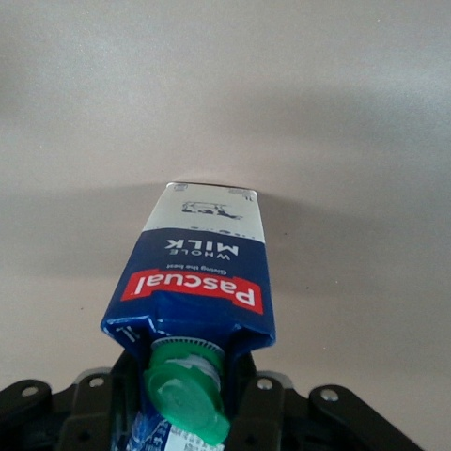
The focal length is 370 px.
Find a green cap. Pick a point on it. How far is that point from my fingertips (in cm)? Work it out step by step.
Where the fingertips would meet: pixel (189, 367), depth ≈ 16.4 cm
Green cap: pixel (183, 394), depth ≈ 12.7 cm
Forward = object depth − fingertip depth = 12.7 − 16.4 = -3.7 cm
Right of the fingertips ≈ 0.0 cm
Down from the fingertips ≈ -0.5 cm
Distance = √(forward² + right² + down²) = √((-3.7)² + 0.0² + (-0.5)²) = 3.7 cm
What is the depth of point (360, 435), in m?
0.092
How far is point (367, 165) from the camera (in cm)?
29.4
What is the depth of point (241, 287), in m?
0.152
